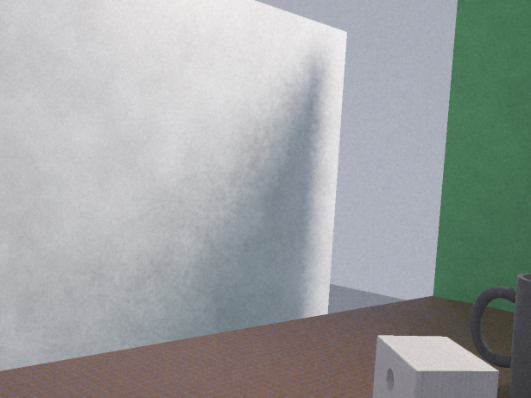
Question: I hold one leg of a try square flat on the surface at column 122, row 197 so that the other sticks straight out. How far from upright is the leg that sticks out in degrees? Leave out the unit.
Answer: 90

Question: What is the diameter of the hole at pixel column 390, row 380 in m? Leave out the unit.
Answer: 0.014

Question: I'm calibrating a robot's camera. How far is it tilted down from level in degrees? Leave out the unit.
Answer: 2

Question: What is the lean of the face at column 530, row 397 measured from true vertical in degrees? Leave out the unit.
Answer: 3

